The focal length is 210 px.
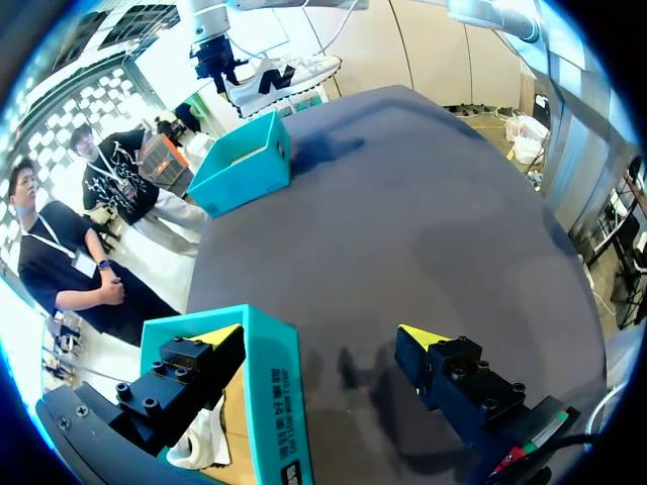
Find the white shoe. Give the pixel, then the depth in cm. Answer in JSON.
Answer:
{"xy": [284, 81], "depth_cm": 38.1}

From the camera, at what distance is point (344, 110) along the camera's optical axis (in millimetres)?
813

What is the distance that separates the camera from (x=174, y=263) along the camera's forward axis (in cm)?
203.0

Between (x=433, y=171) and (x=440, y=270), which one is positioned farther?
(x=433, y=171)

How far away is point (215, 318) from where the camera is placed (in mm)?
273

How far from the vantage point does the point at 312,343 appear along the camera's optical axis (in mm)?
342

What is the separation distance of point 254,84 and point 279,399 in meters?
0.61

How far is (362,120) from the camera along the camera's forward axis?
27.64 inches

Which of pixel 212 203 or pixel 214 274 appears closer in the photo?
pixel 214 274

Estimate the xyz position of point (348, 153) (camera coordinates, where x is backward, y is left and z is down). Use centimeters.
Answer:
(-60.2, -8.1, -28.7)

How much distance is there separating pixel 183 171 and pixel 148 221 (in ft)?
6.83

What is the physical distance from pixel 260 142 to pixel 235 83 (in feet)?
1.46

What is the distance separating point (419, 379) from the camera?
0.07m

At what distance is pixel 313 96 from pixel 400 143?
5.691 ft

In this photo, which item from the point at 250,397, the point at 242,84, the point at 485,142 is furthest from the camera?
the point at 485,142

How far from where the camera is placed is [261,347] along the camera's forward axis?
9.74 inches

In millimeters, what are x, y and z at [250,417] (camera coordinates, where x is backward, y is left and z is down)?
(-172, 79, 189)

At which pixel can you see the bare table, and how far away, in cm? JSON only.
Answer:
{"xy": [403, 203], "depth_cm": 43.4}

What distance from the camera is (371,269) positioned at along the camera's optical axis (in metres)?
0.38
